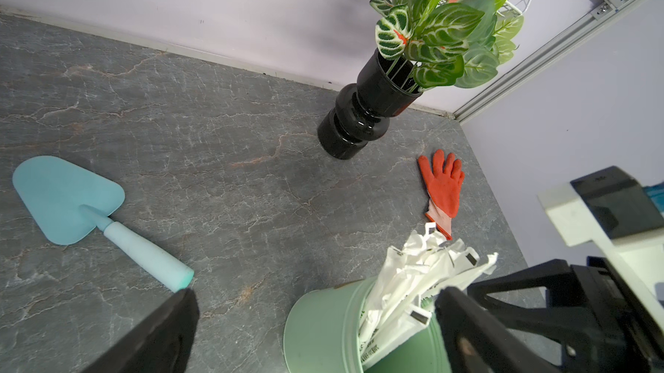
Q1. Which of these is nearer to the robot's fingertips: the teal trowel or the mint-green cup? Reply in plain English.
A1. It's the mint-green cup.

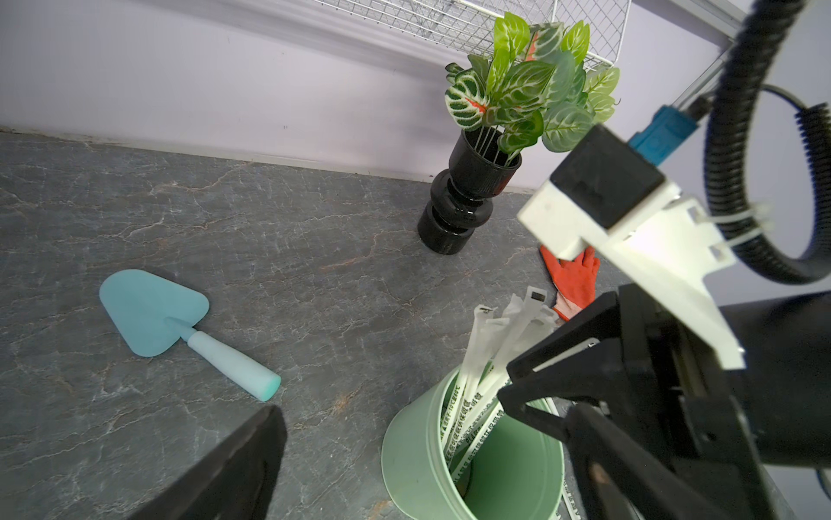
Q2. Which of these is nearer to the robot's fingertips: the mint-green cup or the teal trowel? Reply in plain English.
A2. It's the mint-green cup.

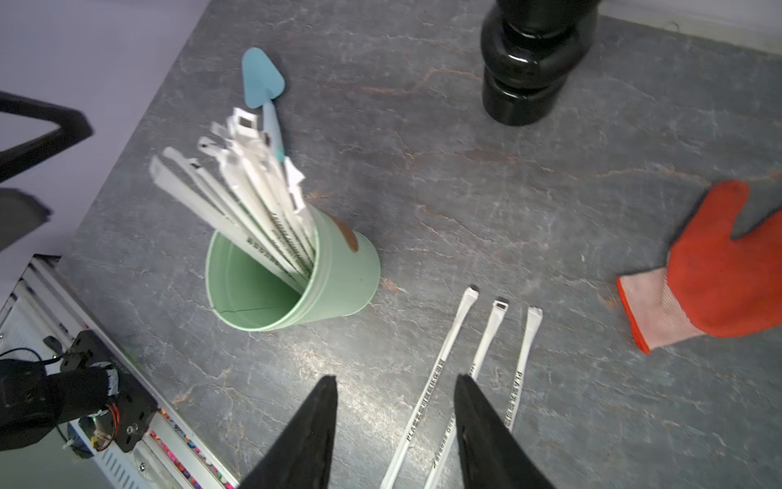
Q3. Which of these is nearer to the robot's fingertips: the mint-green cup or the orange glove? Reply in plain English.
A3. It's the mint-green cup.

